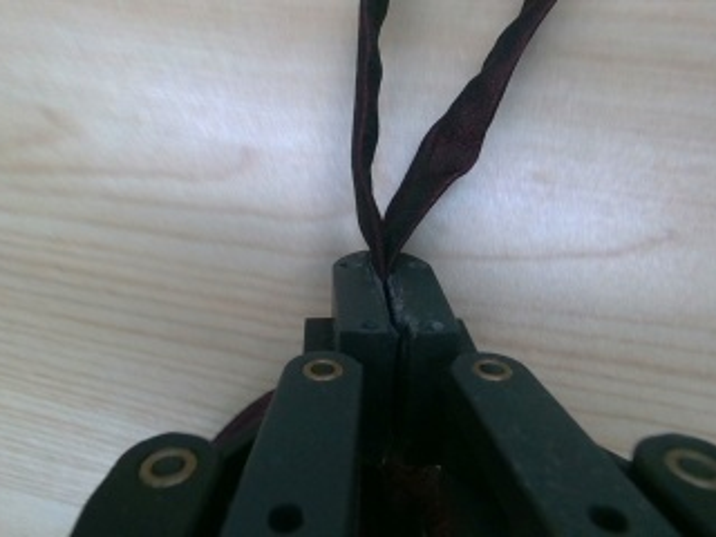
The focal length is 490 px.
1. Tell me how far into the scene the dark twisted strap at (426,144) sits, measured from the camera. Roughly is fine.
Roughly 4 inches from the viewpoint.
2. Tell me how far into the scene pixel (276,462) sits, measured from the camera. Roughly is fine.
Roughly 2 inches from the viewpoint.
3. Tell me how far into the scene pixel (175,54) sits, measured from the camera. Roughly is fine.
Roughly 5 inches from the viewpoint.
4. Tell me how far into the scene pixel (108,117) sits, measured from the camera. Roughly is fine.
Roughly 5 inches from the viewpoint.
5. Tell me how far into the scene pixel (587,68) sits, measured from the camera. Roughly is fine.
Roughly 4 inches from the viewpoint.
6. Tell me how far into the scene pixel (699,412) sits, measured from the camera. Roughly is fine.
Roughly 4 inches from the viewpoint.
